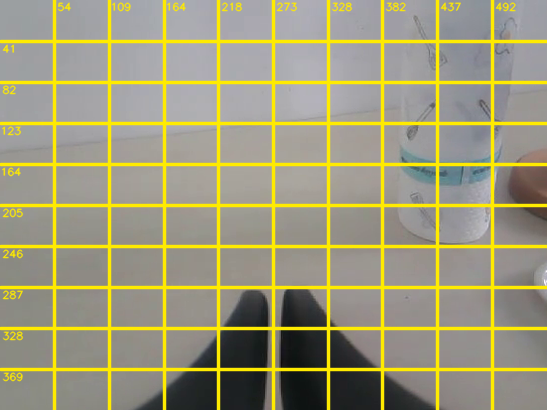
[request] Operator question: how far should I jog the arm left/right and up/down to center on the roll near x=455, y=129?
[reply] 5.3 inches to the right, 0.1 inches up
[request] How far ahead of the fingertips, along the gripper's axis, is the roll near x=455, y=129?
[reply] 10.5 inches
